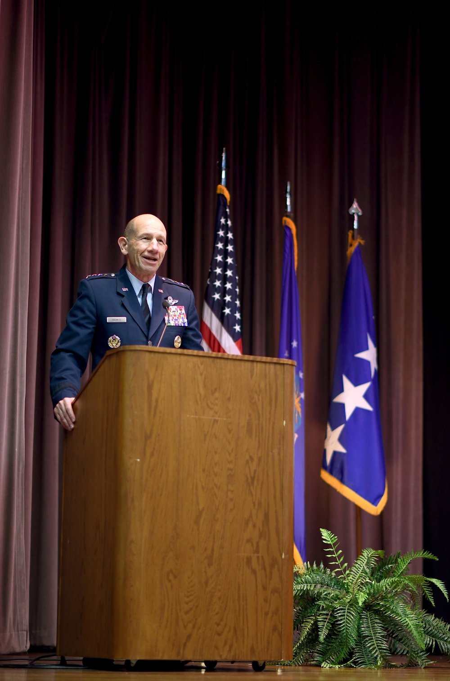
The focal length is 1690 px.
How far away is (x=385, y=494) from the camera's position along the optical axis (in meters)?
9.66

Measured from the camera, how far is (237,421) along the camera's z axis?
4539mm

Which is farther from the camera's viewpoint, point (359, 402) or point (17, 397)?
point (359, 402)

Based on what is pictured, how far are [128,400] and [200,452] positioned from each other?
255 millimetres

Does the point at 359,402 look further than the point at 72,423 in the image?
Yes

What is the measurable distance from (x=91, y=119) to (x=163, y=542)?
5.84m

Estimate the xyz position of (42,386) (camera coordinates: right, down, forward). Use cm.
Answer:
(-98, 25, 903)

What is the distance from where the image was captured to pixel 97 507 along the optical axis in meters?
4.60

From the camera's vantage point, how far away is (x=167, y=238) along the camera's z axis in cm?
1036

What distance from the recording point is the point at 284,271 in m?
10.3

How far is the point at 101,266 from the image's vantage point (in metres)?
9.78

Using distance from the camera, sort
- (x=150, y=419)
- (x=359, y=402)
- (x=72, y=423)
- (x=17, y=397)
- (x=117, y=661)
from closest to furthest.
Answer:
1. (x=150, y=419)
2. (x=72, y=423)
3. (x=117, y=661)
4. (x=17, y=397)
5. (x=359, y=402)

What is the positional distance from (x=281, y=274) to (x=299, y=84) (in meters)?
1.42

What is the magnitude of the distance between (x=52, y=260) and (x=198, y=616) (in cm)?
512

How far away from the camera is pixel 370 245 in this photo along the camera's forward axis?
36.9ft

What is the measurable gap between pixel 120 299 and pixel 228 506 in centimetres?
138

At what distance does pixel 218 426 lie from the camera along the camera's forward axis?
14.8 feet

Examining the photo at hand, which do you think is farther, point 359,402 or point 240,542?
point 359,402

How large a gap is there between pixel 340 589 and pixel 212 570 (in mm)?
3075

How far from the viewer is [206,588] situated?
14.2 ft

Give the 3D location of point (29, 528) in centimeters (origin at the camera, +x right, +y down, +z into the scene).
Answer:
(-99, 94, 848)

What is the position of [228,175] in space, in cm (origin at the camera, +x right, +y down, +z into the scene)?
(2, -108, 1108)

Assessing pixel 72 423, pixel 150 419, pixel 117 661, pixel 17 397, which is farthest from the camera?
pixel 17 397
